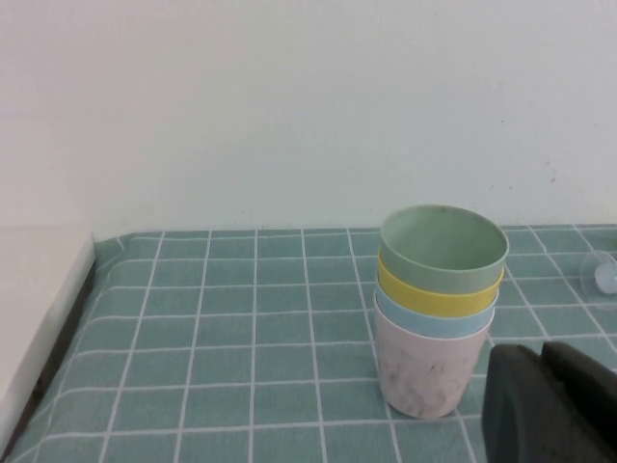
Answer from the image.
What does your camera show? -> A stack of differently coloured cups stands on a green tiled surface in front of a plain white wall, with a dark shape in the lower right corner.
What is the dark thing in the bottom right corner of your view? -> Probably part of your gripper
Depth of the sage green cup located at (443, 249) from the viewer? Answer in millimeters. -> approx. 414 millimeters
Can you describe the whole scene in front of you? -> A green surface marked with a grid of pale lines stretches back to a plain white wall. On its right side is a nested stack of cups, with a green one on top, then yellow, light blue and pale pink. A white edge runs along the left, a small clear and whitish object is partly visible at the far right, and a dark shape that is probably your gripper fills the lower right corner.
